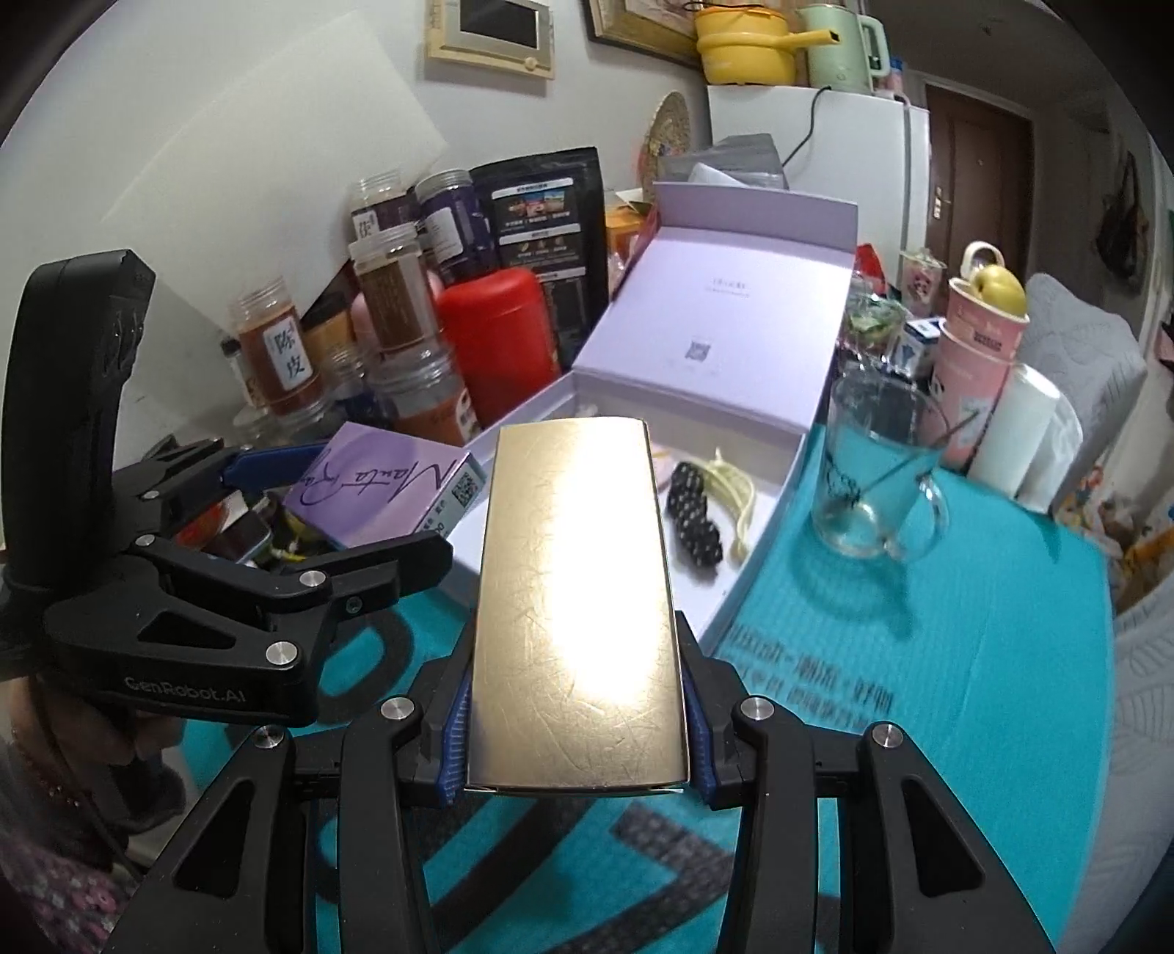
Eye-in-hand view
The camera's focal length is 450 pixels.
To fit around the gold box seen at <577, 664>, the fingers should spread four centimetres.
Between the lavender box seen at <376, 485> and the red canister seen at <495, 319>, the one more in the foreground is the lavender box.
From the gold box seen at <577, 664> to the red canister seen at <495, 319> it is thirty-four centimetres.
